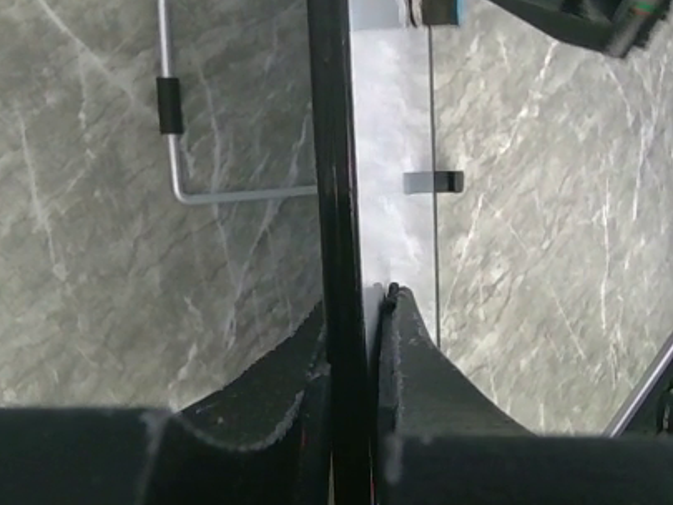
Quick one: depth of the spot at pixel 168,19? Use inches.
It's roughly 12.2 inches from the lens.

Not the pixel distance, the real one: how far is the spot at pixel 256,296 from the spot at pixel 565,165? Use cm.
That's roughly 27.3 centimetres.

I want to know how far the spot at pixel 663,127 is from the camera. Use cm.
It's roughly 56.6 centimetres from the lens.

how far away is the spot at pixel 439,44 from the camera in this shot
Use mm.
About 402 millimetres.

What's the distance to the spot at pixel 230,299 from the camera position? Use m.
Depth: 0.344 metres.

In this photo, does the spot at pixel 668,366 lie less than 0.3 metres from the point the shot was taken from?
No.

